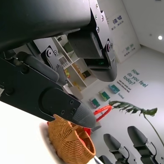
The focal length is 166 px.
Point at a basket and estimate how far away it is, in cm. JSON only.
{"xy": [71, 143], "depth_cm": 45.5}
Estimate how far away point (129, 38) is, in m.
4.18
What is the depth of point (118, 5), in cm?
377.6
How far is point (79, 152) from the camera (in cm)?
44.9
